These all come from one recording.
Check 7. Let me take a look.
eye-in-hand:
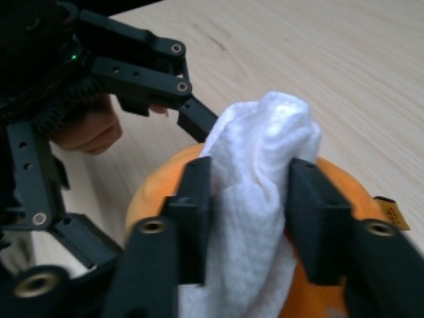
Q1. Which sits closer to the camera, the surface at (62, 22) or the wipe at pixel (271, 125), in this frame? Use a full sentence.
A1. Between the surface at (62, 22) and the wipe at pixel (271, 125), the lens is nearest to the wipe at pixel (271, 125).

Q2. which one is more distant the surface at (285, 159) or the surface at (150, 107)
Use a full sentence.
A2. Of the surface at (285, 159) and the surface at (150, 107), the camera is farther from the surface at (150, 107).

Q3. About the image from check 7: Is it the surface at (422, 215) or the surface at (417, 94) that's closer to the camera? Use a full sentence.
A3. Measured from the camera, the closer of the surface at (422, 215) and the surface at (417, 94) is the surface at (422, 215).

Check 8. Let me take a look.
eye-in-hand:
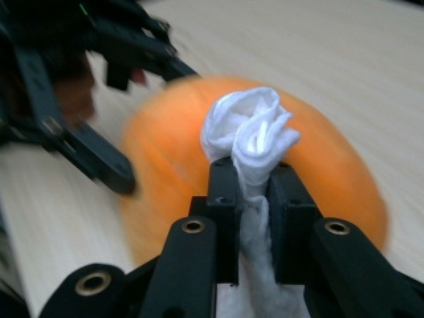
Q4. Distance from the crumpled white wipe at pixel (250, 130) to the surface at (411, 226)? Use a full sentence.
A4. The direct distance between the surface at (411, 226) and the crumpled white wipe at pixel (250, 130) works out to 180 mm.

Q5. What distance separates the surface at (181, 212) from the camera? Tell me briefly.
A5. The surface at (181, 212) sits 103 mm from the camera.

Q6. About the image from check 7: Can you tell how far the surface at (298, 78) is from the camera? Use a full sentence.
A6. The distance from the camera to the surface at (298, 78) is 325 mm.

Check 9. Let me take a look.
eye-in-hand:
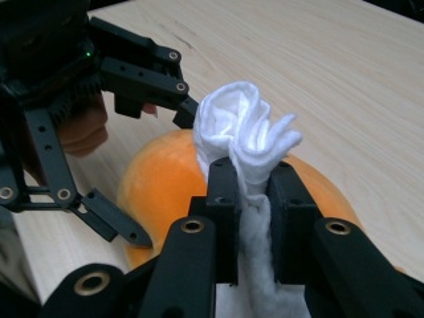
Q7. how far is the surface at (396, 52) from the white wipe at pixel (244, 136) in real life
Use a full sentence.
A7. The distance from the white wipe at pixel (244, 136) to the surface at (396, 52) is 408 mm.

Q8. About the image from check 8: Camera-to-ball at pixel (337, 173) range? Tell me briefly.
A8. The depth of the ball at pixel (337, 173) is 111 mm.

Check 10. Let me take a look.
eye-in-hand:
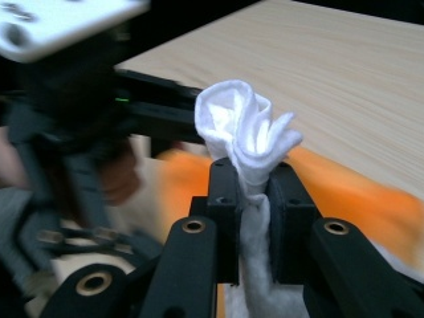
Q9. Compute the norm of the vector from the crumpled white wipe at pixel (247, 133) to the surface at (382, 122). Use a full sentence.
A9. A straight line from the crumpled white wipe at pixel (247, 133) to the surface at (382, 122) would be 277 mm long.

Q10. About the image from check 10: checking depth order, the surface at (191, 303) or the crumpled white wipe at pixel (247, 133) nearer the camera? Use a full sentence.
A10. Of the surface at (191, 303) and the crumpled white wipe at pixel (247, 133), the one in front from the camera's view is the surface at (191, 303).

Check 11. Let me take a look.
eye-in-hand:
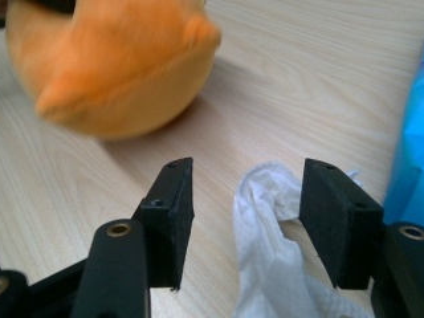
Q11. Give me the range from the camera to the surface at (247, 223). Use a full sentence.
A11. In this image, the depth of the surface at (247, 223) is roughly 139 mm.

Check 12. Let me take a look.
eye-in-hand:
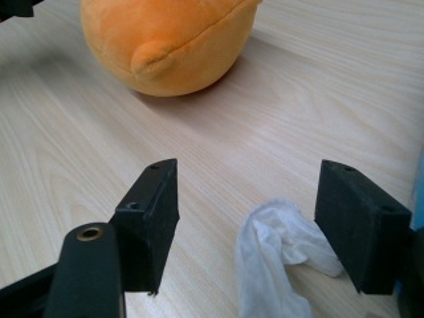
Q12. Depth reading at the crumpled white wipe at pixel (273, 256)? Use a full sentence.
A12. In this image, the depth of the crumpled white wipe at pixel (273, 256) is roughly 125 mm.

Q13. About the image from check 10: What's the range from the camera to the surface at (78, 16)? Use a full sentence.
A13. The estimated depth of the surface at (78, 16) from the camera is 117 mm.

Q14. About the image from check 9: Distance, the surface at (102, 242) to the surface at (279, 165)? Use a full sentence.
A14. Between the surface at (102, 242) and the surface at (279, 165), the distance is 175 mm.

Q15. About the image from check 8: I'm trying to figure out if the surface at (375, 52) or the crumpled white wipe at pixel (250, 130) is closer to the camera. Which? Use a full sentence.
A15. From the camera's viewpoint, the closer of the surface at (375, 52) and the crumpled white wipe at pixel (250, 130) is the crumpled white wipe at pixel (250, 130).

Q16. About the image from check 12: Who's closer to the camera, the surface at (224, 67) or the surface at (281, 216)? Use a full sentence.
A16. Between the surface at (224, 67) and the surface at (281, 216), the lens is nearest to the surface at (281, 216).

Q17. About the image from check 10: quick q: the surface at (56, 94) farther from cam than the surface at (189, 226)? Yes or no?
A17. yes

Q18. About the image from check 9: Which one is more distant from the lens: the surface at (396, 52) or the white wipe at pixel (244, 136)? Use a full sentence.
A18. Comparing how far the surface at (396, 52) and the white wipe at pixel (244, 136) are from the camera, the farther is the surface at (396, 52).

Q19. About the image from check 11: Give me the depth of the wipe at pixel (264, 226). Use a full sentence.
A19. In camera coordinates, the wipe at pixel (264, 226) has a depth of 135 mm.

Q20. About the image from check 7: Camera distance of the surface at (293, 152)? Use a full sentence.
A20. Seen from the camera, the surface at (293, 152) lies at a depth of 95 mm.

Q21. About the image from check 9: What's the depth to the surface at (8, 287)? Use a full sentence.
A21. Looking through the camera, the surface at (8, 287) is about 284 mm away.

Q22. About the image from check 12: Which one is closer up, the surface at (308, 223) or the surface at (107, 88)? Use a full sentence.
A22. Of the surface at (308, 223) and the surface at (107, 88), the lower depth value goes to the surface at (308, 223).

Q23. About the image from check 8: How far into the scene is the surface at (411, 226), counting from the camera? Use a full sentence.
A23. The surface at (411, 226) lies at roughly 203 mm from the camera.

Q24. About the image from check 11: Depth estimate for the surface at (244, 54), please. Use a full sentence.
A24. From the lens, the surface at (244, 54) is about 268 mm away.

